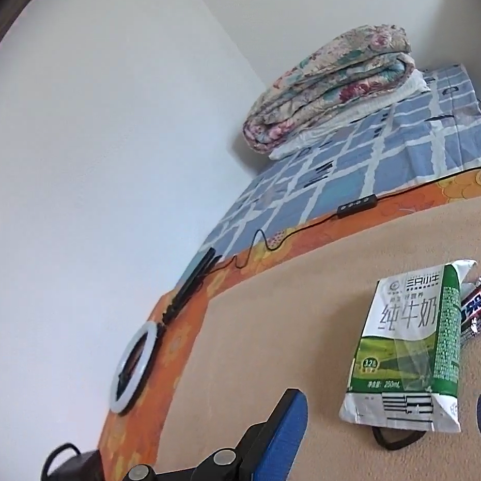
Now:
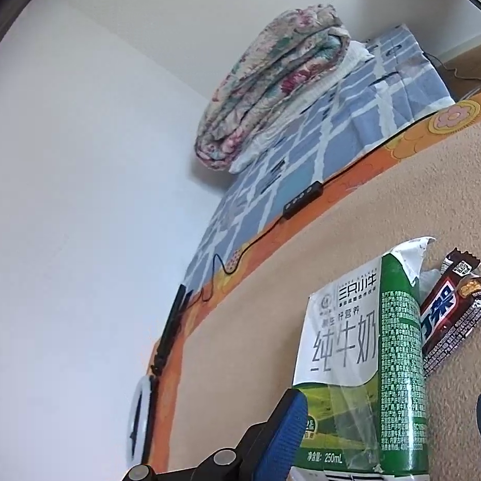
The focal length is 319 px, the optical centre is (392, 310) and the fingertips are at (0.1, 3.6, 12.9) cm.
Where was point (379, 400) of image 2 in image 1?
[435, 348]
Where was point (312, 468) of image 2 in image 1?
[371, 392]
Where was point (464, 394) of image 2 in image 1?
[480, 361]
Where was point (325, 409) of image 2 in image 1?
[388, 354]
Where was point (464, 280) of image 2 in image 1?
out of view
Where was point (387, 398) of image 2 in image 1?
[440, 347]
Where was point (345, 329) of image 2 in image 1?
[410, 305]
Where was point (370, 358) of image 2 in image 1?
[429, 324]
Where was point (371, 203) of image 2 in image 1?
[426, 226]
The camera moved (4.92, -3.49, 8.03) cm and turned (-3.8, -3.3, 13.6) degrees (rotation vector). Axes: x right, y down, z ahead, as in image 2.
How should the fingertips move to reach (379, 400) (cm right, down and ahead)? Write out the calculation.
Same point in image 1: (435, 348)
Lens distortion: small
Without the rotation = (435, 348) rotated by (3.8, 3.3, -13.6) degrees = (459, 314)
Parallax in y = 314 - 400 = -86 px
Pixels from centre = 314 - 310 = 4 px
Depth = (focal length * move down - pixels from centre * move ahead) / parallax = (319 * (-3.49) - 4 * 8.03) / (-86) = (-1113.31 - 32.12) / (-86) = -1145.43 / (-86) = 13.3 cm
Right of the camera = (x - centre x) * depth / focal length = (379 - 392) * 13.3 / 319 = -0.5 cm
Down from the camera = (y - centre y) * depth / focal length = (400 - 310) * 13.3 / 319 = 3.8 cm
From the fingertips = (right, down, depth) - fingertips = (-0.5, 3.8, 13.3) - (0.1, 3.6, 12.9) = (-0.6, 0.2, 0.4) cm
If I closed now, would that point be between the fingertips? yes
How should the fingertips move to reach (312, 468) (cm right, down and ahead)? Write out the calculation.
Same point in image 1: (371, 392)
Lens distortion: too large to triangulate
Depth by eye ≈ 14.0 cm
Right of the camera ≈ -3.9 cm
Down from the camera ≈ 7.8 cm
From the fingertips = (right, down, depth) - fingertips = (-3.9, 7.8, 14.0) - (0.1, 3.6, 12.9) = (-4.0, 4.2, 1.1) cm
If I closed now, would that point be between the fingertips? no
